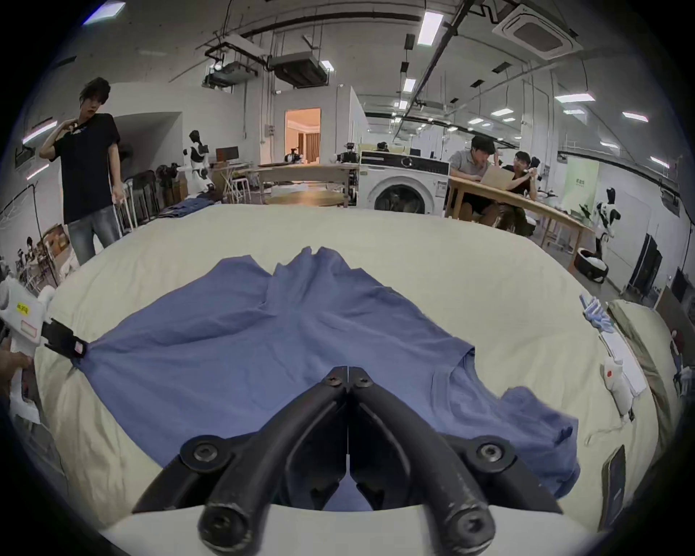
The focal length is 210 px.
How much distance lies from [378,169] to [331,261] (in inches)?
40.98

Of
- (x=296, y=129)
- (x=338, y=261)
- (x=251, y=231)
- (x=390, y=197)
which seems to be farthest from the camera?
(x=296, y=129)

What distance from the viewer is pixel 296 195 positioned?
5.982 feet

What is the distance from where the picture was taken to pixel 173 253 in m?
0.444

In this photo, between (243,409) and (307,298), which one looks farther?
(307,298)

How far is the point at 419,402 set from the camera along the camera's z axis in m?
0.185

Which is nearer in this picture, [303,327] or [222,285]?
[303,327]

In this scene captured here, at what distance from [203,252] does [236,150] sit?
18.675 ft

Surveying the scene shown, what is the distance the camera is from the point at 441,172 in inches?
43.76

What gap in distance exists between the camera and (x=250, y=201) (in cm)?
371.9

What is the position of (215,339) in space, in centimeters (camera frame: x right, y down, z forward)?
(-17.7, 8.3, 23.4)

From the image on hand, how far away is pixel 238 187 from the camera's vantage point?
11.952ft

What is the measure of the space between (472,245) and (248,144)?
6.339 m

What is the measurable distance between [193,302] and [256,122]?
634.6 cm

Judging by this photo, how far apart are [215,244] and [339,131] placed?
6047 mm

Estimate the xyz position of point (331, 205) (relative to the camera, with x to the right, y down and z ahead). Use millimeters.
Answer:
(-120, -557, 1511)

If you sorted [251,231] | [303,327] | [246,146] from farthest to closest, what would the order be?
[246,146] > [251,231] > [303,327]

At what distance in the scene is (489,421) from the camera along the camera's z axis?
15.4cm

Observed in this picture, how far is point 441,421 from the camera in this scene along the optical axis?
163 millimetres

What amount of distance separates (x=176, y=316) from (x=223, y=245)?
28.4 cm

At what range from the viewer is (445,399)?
0.609 feet

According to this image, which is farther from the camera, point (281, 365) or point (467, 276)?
point (467, 276)

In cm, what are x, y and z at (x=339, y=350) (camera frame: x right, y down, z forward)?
(-0.9, 8.8, 24.1)
